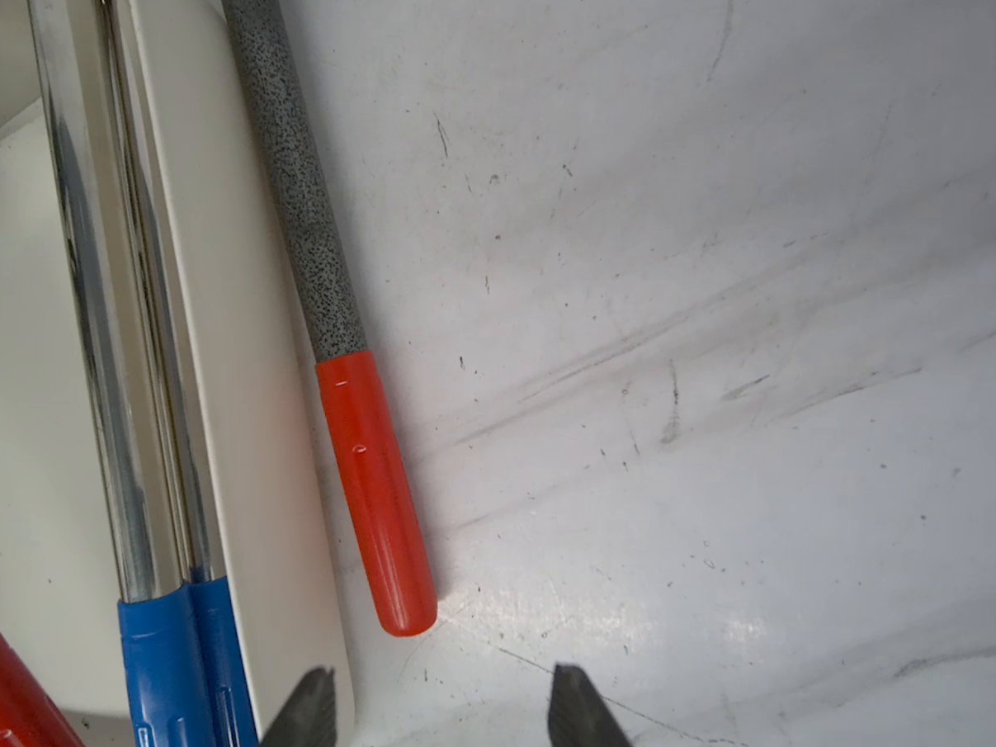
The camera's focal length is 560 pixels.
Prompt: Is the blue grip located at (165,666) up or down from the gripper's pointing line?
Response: down

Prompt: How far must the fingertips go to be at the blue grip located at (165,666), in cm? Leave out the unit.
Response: 16.0

